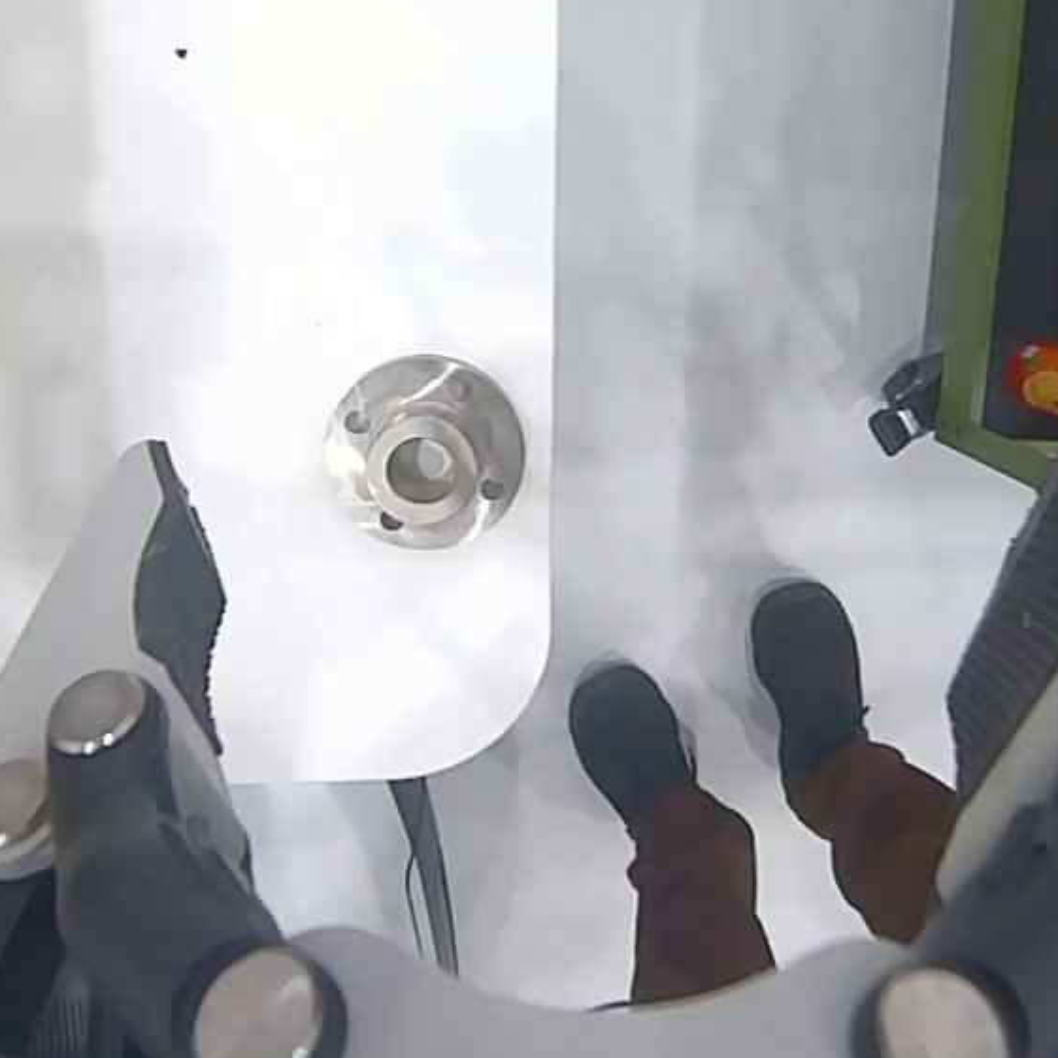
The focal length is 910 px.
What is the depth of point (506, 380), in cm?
26.1
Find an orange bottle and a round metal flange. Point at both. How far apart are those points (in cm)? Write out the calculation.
Orange bottle: at (1053, 381), depth ≈ 74.7 cm
Round metal flange: at (423, 449), depth ≈ 24.8 cm
Offset in the image plane ≈ 41.7 cm
Depth offset = 74.7 − 24.8 = 49.9 cm
Straight-line distance = √(offset in the image plane² + depth offset²) = √(41.7² + 49.9²) = 65.0 cm
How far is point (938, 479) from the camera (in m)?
0.930
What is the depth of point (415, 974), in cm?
6.1
